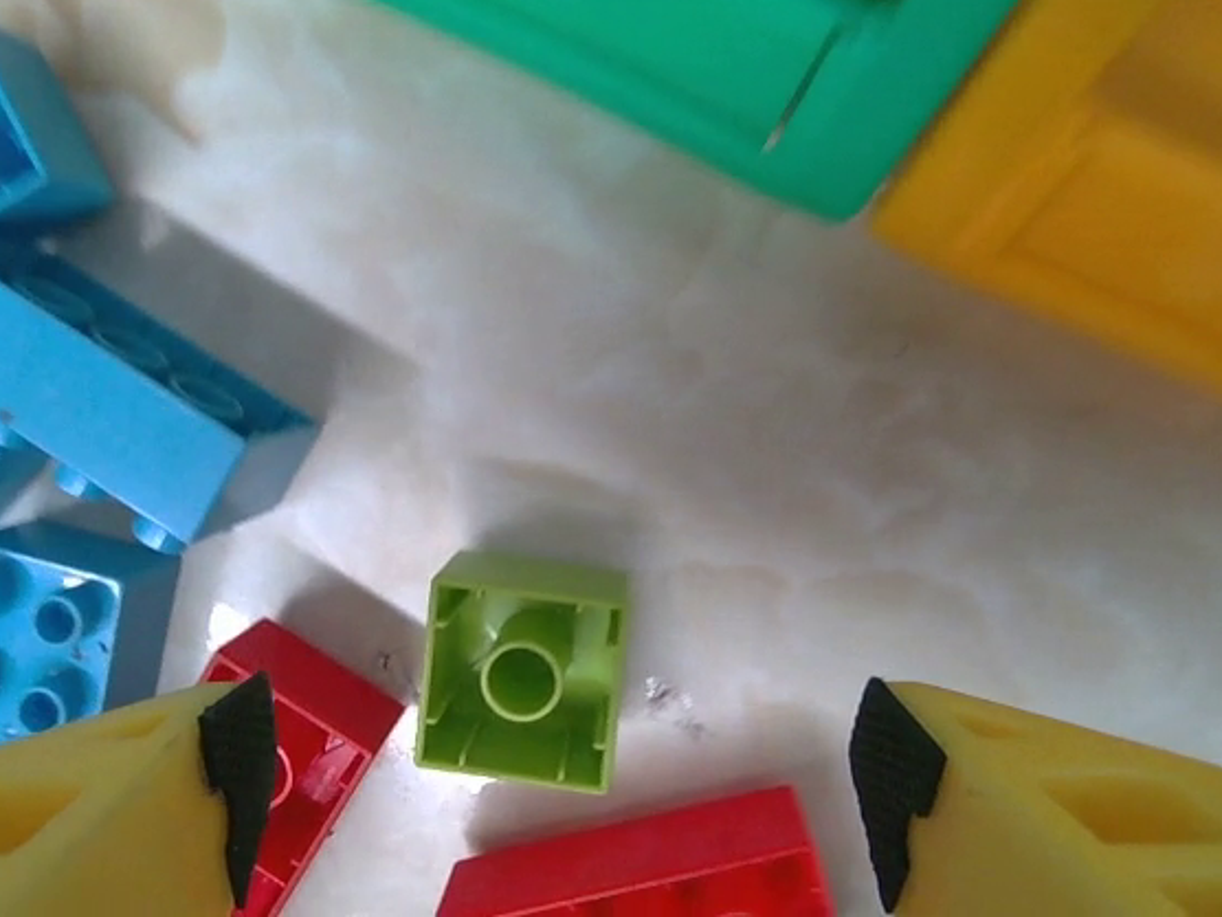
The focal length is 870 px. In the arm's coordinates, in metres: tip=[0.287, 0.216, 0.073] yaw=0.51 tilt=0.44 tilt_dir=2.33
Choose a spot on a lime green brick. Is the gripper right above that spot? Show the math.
Lime green brick: at (524, 669)
Going straight down, the gripper lands at: (595, 599)
Gap right in the image: about -0.012 m
Gap up in the image: about -0.013 m
Image right, in the arm's axes = (cos(yaw), sin(yaw)) = (cos(0.51), sin(0.51)) = (0.873, 0.488)
Image up, in the arm's axes = (-sin(yaw), cos(yaw)) = (-0.488, 0.873)
Move = gap right * image right + gap up * image up = -0.012 * (0.873, 0.488) + (-0.013) * (-0.488, 0.873) = (-0.004, -0.017) m
Target = tip + move = (0.287, 0.216) + (-0.004, -0.017) = (0.283, 0.199) m
Distance to move = sqrt((-0.004)^2 + (-0.017)^2) = 0.017 m
Lined up (within 0.02 m)? 0.017 < 0.02, so yes
